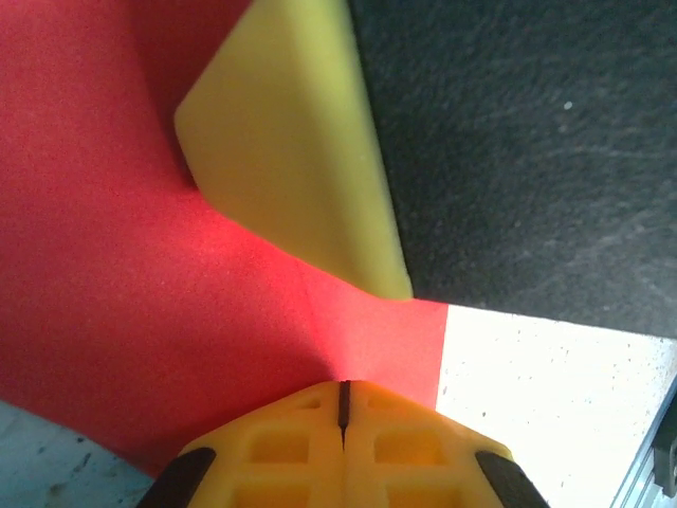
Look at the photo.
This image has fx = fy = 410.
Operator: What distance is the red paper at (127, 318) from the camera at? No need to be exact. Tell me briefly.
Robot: It's roughly 0.06 meters from the lens.
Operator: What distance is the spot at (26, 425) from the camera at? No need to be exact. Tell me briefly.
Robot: It's roughly 0.06 meters from the lens.
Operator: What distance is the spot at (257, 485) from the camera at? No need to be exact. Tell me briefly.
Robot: It's roughly 0.06 meters from the lens.
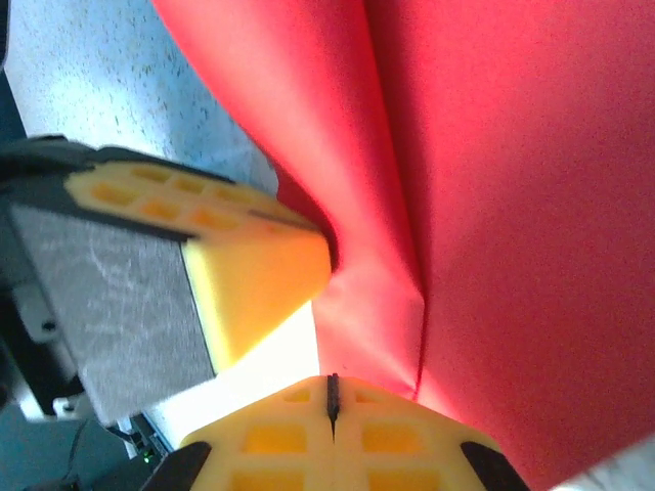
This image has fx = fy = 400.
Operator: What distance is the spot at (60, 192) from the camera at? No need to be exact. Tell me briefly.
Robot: It's roughly 0.08 meters from the lens.
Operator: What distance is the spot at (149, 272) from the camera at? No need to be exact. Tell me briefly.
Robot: It's roughly 0.08 meters from the lens.
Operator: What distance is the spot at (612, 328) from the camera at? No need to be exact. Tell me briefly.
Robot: It's roughly 0.06 meters from the lens.
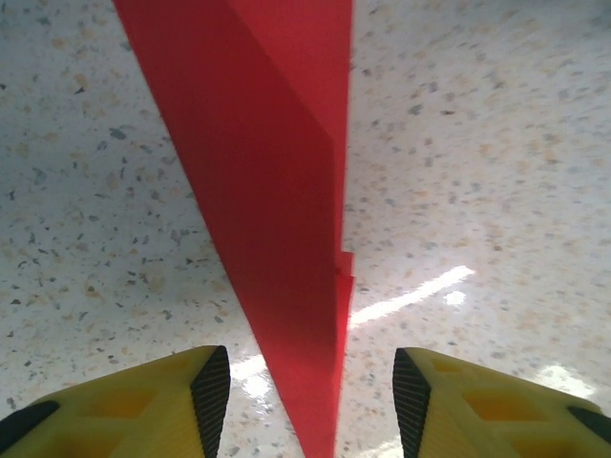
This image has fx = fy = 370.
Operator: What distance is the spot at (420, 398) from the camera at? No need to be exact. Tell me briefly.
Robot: It's roughly 0.07 meters from the lens.
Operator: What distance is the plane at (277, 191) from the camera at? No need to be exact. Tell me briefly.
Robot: It's roughly 0.12 meters from the lens.
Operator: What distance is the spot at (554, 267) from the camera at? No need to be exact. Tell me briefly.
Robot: It's roughly 0.15 meters from the lens.
